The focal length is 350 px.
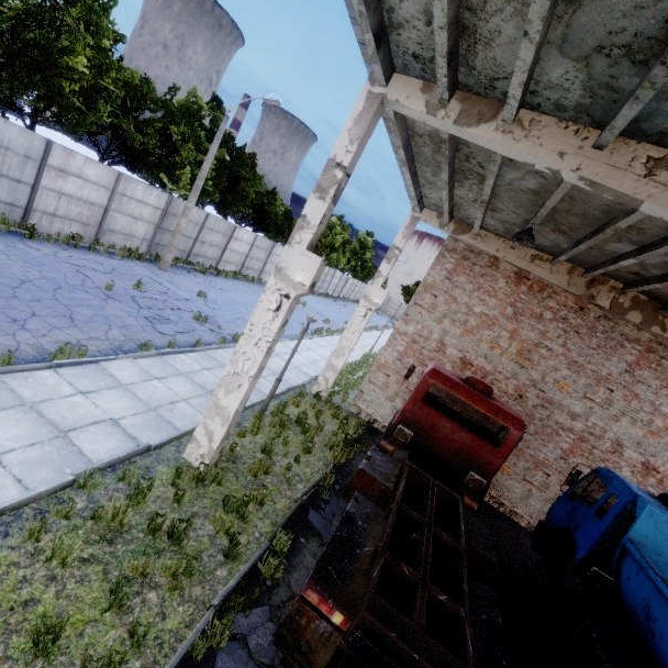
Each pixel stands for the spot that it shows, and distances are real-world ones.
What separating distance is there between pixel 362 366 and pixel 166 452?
14.4 metres

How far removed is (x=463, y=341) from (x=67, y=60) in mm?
19149

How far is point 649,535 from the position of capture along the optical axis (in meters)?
6.82

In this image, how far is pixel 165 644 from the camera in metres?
4.22

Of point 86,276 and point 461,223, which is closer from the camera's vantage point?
point 461,223

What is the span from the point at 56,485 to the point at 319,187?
20.4 ft

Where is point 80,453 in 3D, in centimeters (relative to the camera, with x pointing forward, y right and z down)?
(609, -439, 207)

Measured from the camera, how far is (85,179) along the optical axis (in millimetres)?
15296

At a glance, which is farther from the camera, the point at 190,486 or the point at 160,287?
the point at 160,287

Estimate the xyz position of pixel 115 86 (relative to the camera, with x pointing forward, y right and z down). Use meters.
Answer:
(18.46, -11.30, -12.82)

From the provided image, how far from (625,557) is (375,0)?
10.2 m

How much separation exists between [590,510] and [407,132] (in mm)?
9591

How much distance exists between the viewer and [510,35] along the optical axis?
4085mm

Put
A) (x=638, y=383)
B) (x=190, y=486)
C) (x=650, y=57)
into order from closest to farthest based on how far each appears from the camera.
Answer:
(x=650, y=57) < (x=190, y=486) < (x=638, y=383)

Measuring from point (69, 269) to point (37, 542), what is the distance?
455 inches

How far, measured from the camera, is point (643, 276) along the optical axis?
9.44m

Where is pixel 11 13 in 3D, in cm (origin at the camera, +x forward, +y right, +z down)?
(1379, -1243, -1233)

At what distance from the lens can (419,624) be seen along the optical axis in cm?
419

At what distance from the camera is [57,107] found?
1610 centimetres

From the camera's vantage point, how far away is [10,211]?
1363cm

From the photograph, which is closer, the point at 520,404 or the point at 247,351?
the point at 247,351

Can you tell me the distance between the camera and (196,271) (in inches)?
899

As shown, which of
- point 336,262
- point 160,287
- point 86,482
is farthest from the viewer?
point 336,262
